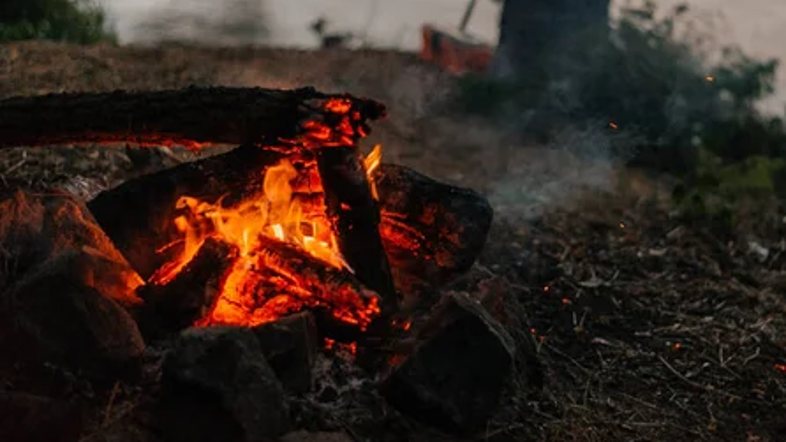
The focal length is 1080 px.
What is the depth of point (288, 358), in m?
3.625
